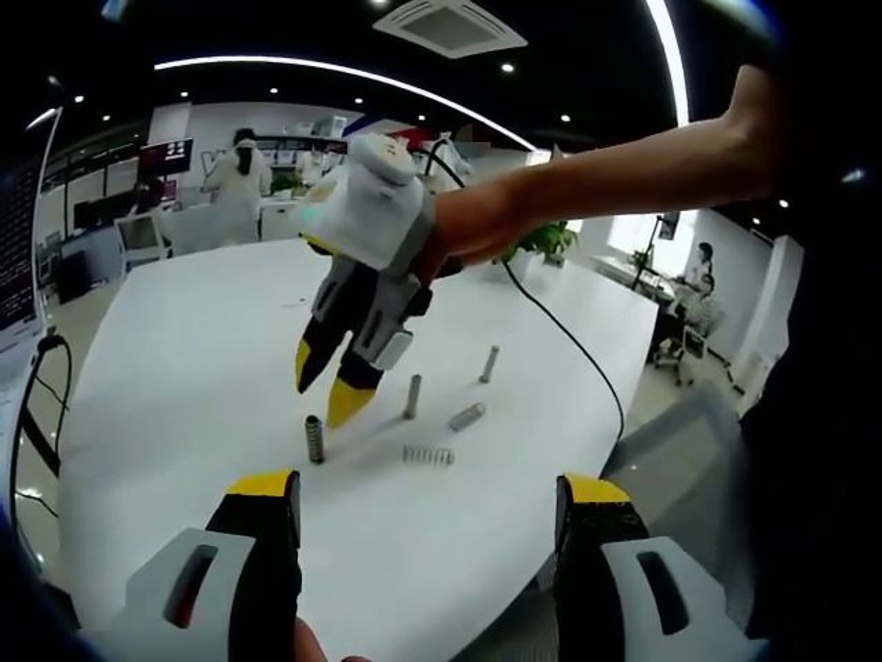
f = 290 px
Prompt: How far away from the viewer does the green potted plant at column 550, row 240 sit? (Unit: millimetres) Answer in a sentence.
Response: The camera is 804 millimetres from the green potted plant at column 550, row 240.

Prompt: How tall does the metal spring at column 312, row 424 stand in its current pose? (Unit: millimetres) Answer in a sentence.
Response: It's 54 millimetres tall.

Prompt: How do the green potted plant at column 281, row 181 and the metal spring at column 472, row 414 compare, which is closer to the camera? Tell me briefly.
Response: Should be the metal spring.

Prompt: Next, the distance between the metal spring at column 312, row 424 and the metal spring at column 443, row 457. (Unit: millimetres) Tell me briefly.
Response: 140 millimetres or so.

